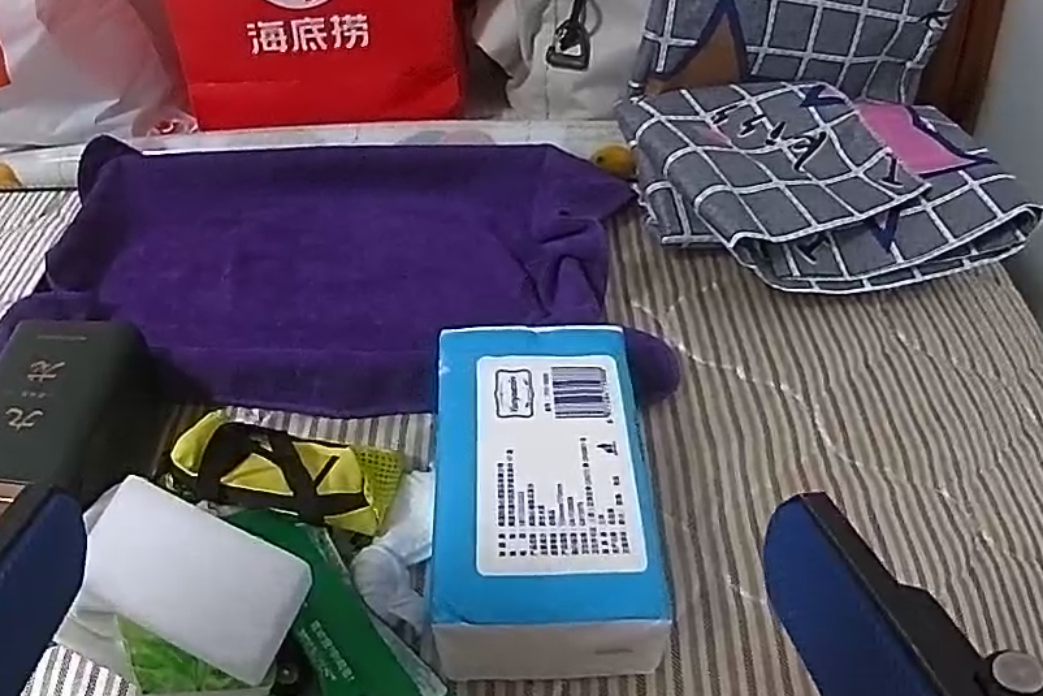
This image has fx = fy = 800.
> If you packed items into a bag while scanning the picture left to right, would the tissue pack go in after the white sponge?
Yes.
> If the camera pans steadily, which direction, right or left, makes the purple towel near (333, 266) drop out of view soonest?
Right.
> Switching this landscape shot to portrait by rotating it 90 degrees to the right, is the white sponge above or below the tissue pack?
Above.
